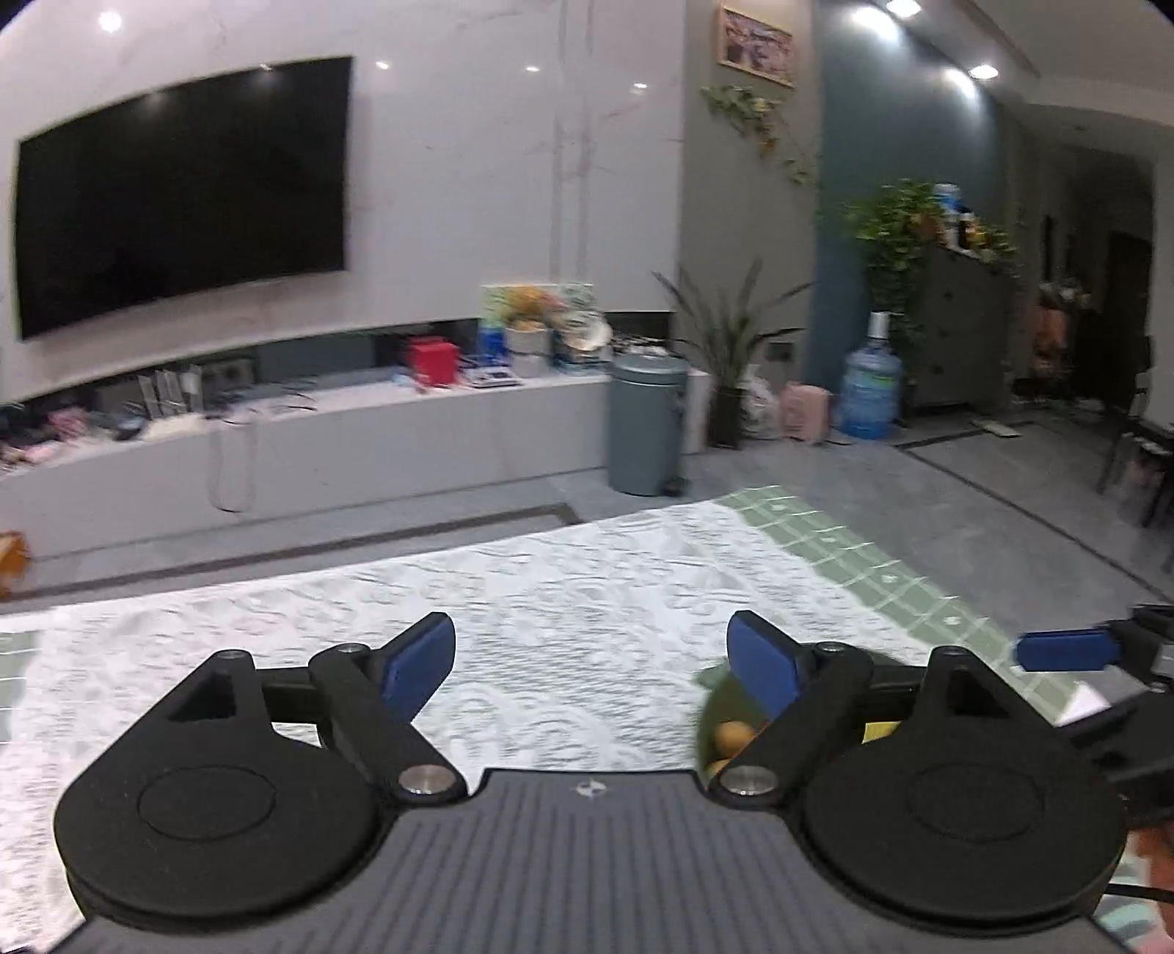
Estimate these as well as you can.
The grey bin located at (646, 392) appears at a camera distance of 1.57 meters.
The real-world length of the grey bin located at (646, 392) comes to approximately 0.43 meters.
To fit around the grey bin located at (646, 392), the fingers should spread 0.23 meters.
